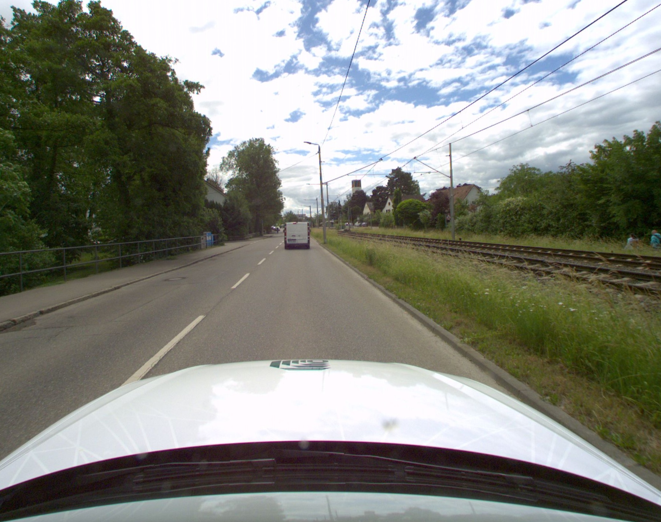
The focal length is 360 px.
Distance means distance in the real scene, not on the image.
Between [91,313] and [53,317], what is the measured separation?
72cm

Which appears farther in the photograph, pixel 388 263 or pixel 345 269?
pixel 345 269

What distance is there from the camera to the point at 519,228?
35.3 m

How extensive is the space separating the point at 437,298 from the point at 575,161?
96.9 ft

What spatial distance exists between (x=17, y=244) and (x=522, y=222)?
3613 centimetres

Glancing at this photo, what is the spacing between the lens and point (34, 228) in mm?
10491

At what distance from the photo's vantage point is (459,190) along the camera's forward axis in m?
78.3

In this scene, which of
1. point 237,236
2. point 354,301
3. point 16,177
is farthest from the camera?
point 237,236

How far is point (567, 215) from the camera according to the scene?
2887 centimetres

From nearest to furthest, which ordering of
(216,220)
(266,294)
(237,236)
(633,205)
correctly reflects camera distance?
(266,294)
(633,205)
(216,220)
(237,236)

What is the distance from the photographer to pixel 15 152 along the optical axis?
975 centimetres

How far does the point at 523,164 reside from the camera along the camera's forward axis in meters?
64.2

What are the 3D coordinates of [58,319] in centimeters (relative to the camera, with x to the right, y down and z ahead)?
(-533, 114, 659)

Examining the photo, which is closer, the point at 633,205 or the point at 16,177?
the point at 16,177

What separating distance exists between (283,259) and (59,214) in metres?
15.0

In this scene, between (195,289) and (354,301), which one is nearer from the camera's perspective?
(354,301)

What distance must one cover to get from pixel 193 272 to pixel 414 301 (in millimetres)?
9412

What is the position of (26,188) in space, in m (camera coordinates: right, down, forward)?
(-9.51, -2.19, 10.03)

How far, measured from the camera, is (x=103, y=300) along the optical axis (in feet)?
27.3

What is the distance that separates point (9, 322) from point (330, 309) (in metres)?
6.03

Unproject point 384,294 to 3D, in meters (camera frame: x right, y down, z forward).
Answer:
(1.14, 0.72, 8.32)

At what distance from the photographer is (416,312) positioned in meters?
6.38

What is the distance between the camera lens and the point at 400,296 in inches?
300
